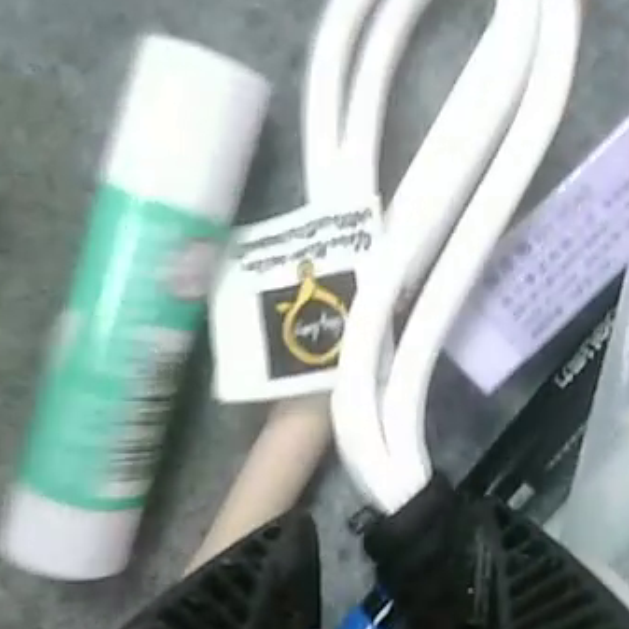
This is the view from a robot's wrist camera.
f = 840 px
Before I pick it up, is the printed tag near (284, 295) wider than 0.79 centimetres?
yes
